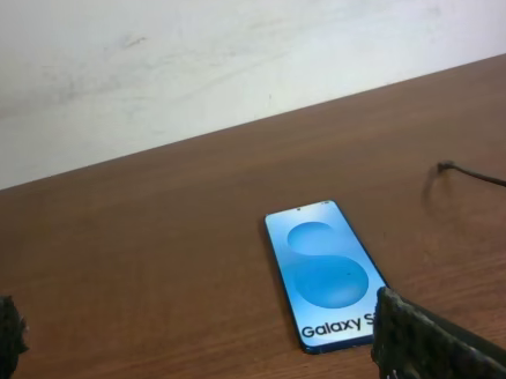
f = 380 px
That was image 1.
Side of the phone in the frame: right.
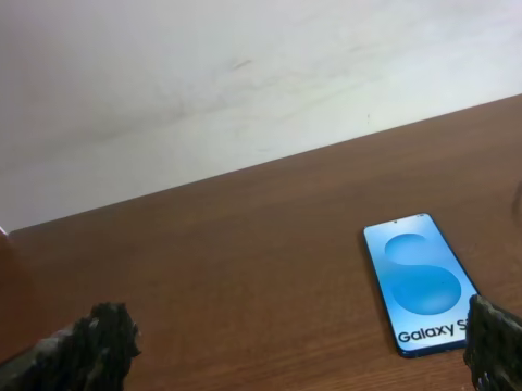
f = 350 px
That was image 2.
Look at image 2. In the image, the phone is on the right.
